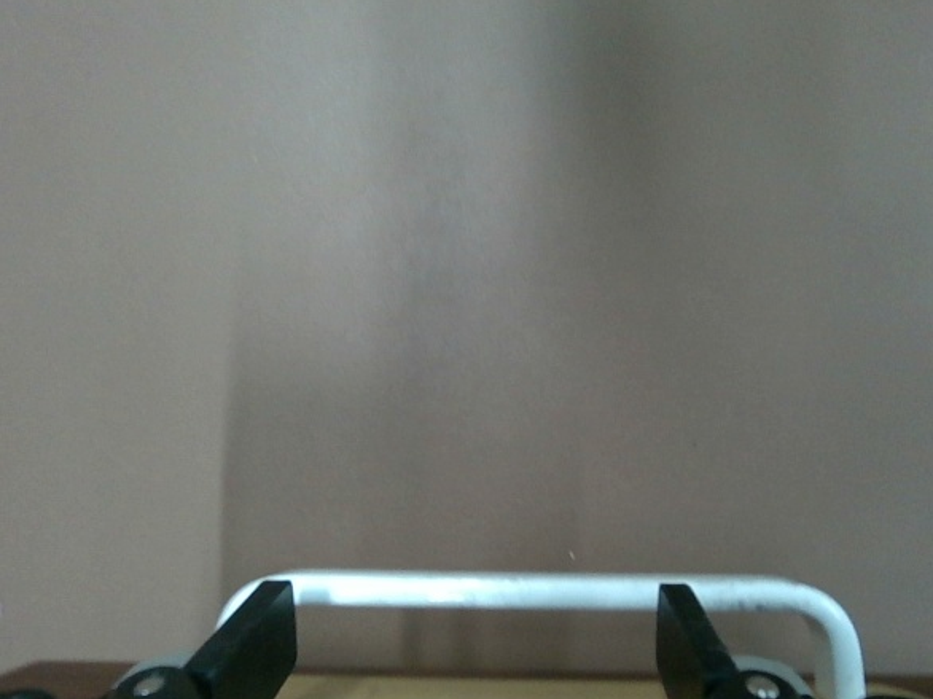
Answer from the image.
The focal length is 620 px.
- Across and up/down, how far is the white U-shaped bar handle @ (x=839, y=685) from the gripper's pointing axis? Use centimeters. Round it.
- Right by 12 cm, down by 4 cm.
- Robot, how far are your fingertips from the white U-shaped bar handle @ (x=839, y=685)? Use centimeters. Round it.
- Approximately 13 cm.
